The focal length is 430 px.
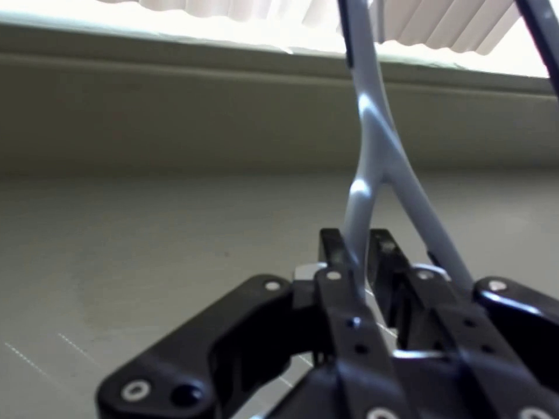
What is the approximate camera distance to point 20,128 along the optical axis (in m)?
0.218

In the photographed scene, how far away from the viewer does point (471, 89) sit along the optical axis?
0.987 ft

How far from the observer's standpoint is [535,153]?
0.397 metres

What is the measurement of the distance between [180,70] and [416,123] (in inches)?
6.92

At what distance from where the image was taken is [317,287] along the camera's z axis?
0.123 metres

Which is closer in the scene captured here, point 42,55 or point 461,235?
point 42,55

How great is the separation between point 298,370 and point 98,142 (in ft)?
0.545

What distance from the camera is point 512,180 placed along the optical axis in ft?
1.289

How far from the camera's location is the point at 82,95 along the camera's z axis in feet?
0.703

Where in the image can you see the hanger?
[376,151]

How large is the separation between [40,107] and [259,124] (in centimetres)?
11.9

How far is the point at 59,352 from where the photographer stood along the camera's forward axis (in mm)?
196

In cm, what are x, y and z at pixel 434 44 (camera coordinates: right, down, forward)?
(9.4, -10.1, 26.3)

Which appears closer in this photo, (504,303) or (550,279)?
(504,303)

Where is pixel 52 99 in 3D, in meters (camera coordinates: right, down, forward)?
(-0.113, -0.055, 0.211)

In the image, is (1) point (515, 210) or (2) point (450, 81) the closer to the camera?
(2) point (450, 81)

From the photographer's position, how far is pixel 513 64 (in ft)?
0.975

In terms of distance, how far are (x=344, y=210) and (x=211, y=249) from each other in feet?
0.336
